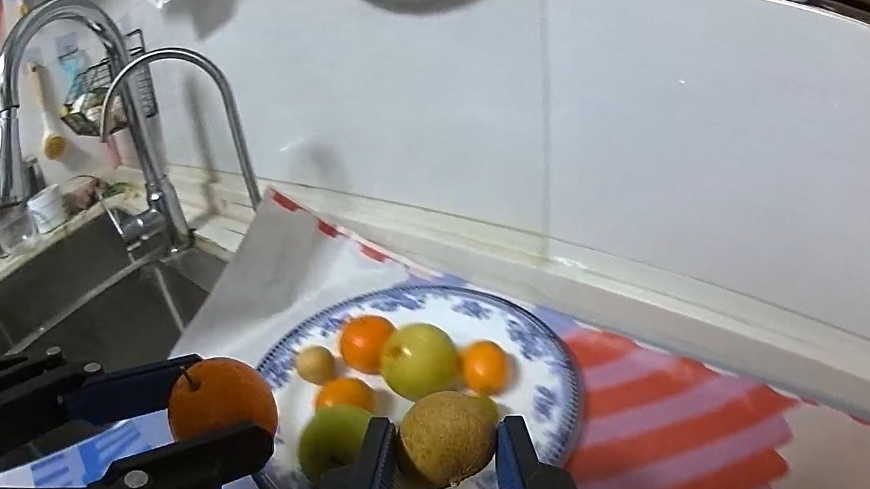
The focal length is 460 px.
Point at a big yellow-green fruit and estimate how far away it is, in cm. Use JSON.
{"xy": [420, 360], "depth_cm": 26.7}
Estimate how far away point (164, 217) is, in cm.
52.5
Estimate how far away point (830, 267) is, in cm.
20.6
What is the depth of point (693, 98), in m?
0.21
